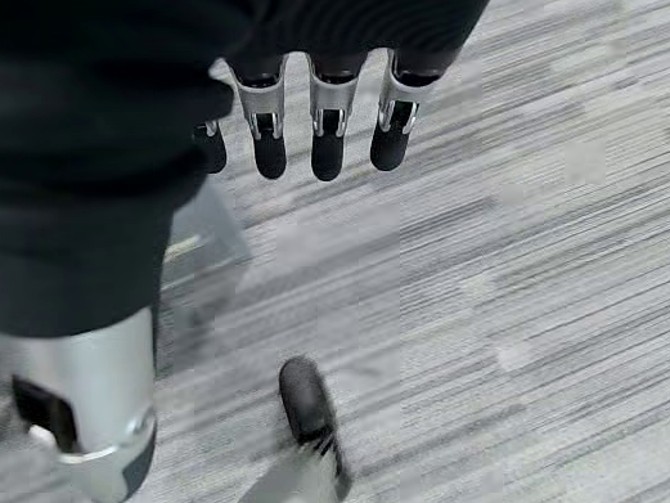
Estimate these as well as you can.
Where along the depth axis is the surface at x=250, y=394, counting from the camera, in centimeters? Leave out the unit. 55.2
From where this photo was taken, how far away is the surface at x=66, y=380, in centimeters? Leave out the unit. 6.8
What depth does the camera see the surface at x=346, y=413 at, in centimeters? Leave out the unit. 55.5
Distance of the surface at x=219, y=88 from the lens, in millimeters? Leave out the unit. 63
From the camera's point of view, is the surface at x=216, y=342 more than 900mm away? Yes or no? No
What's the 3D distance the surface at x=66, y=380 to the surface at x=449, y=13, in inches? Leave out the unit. 3.7
